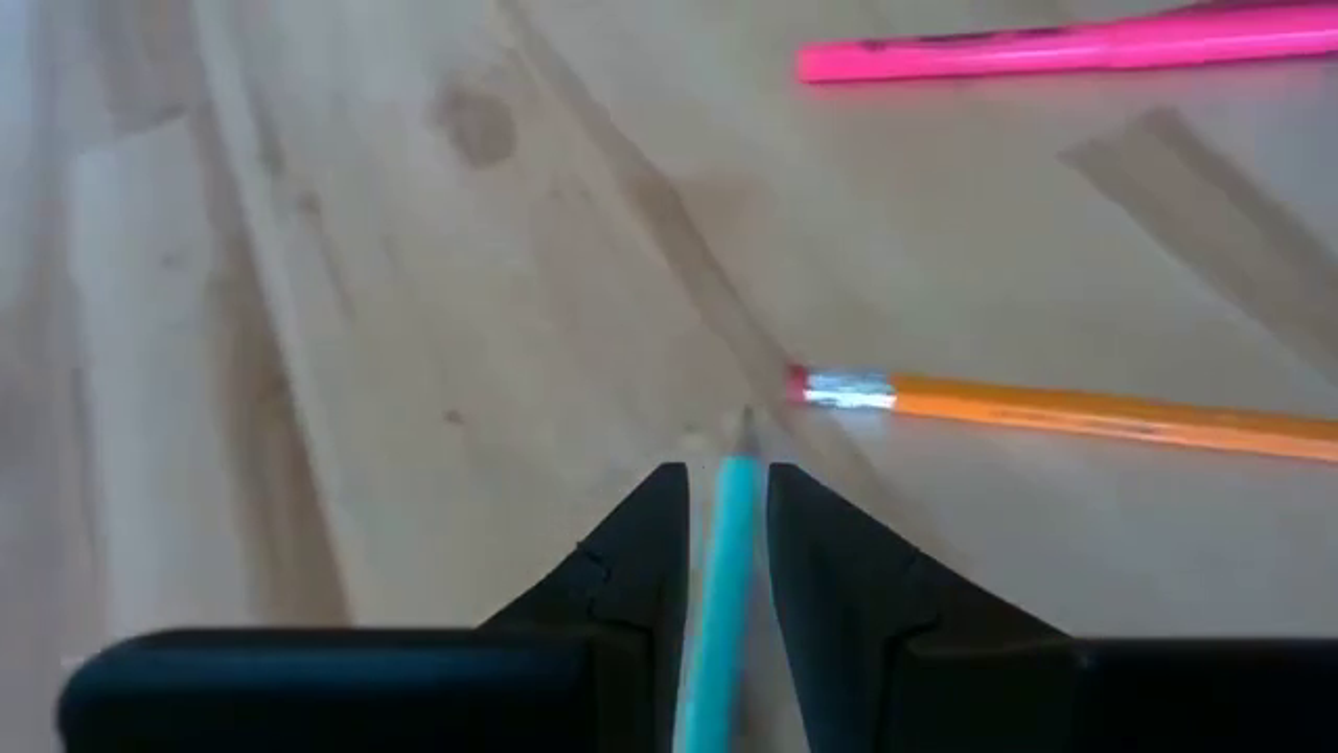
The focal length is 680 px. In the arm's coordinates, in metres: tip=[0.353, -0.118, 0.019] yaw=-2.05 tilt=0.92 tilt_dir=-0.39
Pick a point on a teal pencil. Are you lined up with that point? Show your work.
Teal pencil: at (720, 597)
Where the gripper would land if lowered straight down: (740, 537)
Error right in the image ≈ -0.004 m
Error up in the image ≈ -0.011 m
Image right, in the arm's axes = (cos(yaw), sin(yaw)) = (cos(-2.05), sin(-2.05)) = (-0.461, -0.887)
Image up, in the arm's axes = (-sin(yaw), cos(yaw)) = (0.887, -0.461)
Move = error right × image right + error up × image up = -0.004 × (-0.461, -0.887) + (-0.011) × (0.887, -0.461) = (-0.008, 0.009) m
Target = tip + move = (0.353, -0.118) + (-0.008, 0.009) = (0.345, -0.109) m
Distance to move = √((-0.008)² + 0.009²) = 0.012 m
Lined up (within 0.02 m)? 0.012 < 0.02, so yes
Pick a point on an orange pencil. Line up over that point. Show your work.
Orange pencil: at (1046, 408)
Where the gripper would land if lowered straight down: (740, 537)
Error right in the image ≈ 0.059 m
Error up in the image ≈ 0.021 m
Image right, in the arm's axes = (cos(yaw), sin(yaw)) = (cos(-2.05), sin(-2.05)) = (-0.461, -0.887)
Image up, in the arm's axes = (-sin(yaw), cos(yaw)) = (0.887, -0.461)
Move = error right × image right + error up × image up = 0.059 × (-0.461, -0.887) + 0.021 × (0.887, -0.461) = (-0.009, -0.062) m
Target = tip + move = (0.353, -0.118) + (-0.009, -0.062) = (0.344, -0.180) m
Distance to move = √((-0.009)² + (-0.062)²) = 0.063 m
Lined up to begin with (within 0.02 m)? 0.063 ≥ 0.02, so no
